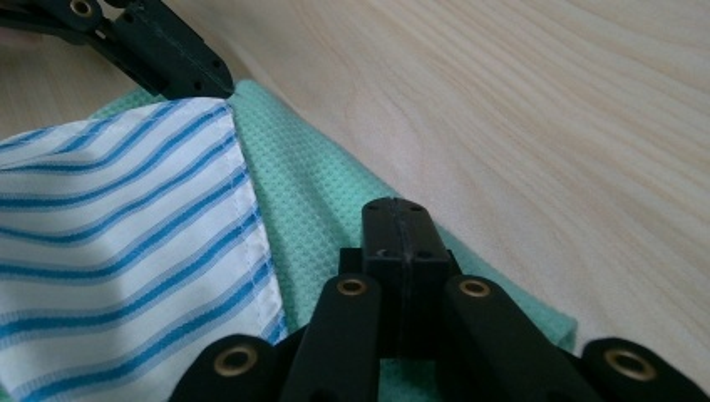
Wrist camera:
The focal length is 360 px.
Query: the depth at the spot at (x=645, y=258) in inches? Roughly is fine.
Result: 4 inches.
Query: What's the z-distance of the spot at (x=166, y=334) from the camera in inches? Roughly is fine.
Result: 4 inches.
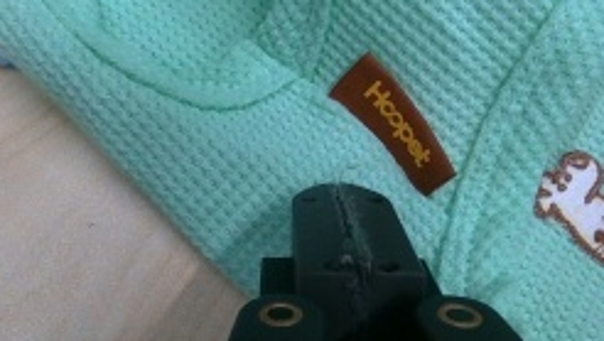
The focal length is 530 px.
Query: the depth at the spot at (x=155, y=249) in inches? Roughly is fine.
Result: 4 inches.
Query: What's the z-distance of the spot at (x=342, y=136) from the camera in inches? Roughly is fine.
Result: 4 inches.
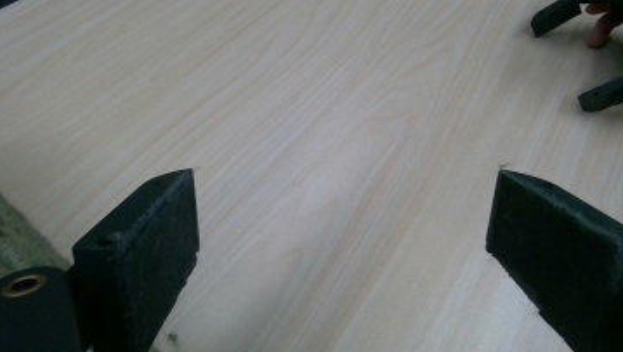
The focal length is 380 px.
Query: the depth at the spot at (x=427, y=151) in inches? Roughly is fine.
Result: 11 inches.
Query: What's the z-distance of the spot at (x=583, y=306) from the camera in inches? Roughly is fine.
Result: 3 inches.
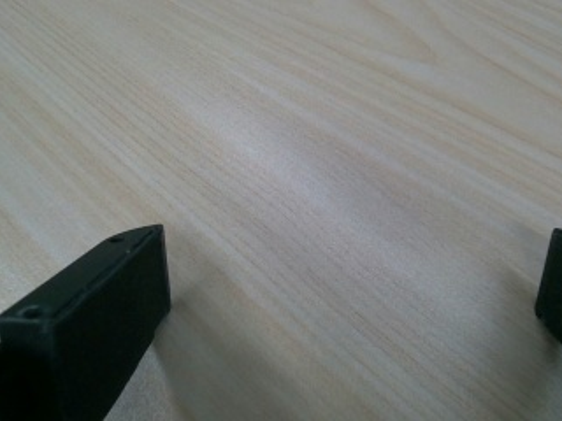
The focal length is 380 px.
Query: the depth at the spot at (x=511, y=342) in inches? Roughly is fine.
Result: 4 inches.
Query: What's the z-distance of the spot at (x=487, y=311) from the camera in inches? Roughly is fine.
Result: 4 inches.
